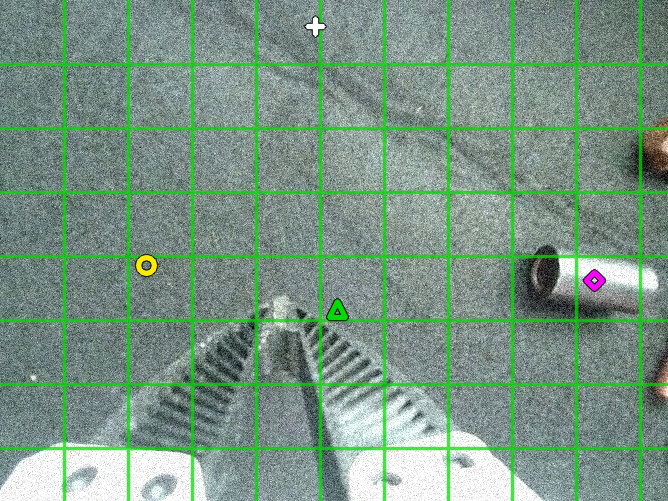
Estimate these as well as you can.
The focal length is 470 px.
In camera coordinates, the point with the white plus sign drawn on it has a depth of 6.2 inches.
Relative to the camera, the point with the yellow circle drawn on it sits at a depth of 5.5 inches.
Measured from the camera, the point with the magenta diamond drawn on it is 5.7 inches away.
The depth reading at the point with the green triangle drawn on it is 5.8 inches.
